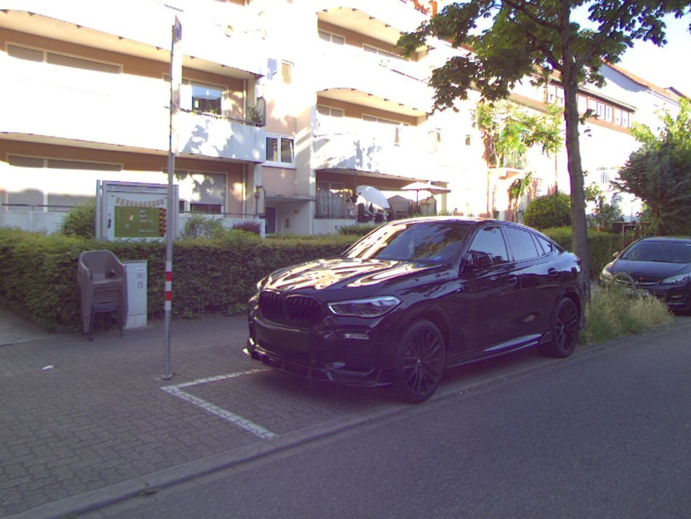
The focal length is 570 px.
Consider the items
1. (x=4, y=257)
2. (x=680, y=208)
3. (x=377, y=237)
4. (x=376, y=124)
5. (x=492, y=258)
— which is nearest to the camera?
(x=492, y=258)

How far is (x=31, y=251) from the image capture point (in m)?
8.57

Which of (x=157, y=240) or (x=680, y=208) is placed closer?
(x=157, y=240)

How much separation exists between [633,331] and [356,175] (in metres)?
14.5

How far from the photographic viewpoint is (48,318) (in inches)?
322

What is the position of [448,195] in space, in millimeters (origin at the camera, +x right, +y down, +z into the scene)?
(4779, -2906, 27300)

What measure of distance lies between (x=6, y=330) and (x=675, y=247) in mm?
14568

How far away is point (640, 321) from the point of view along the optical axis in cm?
986

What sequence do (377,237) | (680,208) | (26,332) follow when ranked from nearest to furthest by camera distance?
(377,237) → (26,332) → (680,208)

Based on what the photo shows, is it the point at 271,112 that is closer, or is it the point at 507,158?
the point at 271,112

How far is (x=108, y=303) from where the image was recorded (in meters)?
7.68

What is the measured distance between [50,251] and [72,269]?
1.59ft

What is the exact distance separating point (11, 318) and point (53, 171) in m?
6.85

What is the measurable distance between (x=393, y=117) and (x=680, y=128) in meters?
13.2

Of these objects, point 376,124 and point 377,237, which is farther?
point 376,124

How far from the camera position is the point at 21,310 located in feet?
30.4

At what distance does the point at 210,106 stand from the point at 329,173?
4993mm

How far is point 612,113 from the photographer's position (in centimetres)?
4208

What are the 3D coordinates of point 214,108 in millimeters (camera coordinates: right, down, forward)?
(-4714, -5224, 19996)

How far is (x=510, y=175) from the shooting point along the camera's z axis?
30212 mm

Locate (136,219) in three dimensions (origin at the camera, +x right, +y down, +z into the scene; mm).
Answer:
(-3581, -654, 9461)

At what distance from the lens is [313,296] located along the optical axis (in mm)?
5235

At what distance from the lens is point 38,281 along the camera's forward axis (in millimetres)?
8416
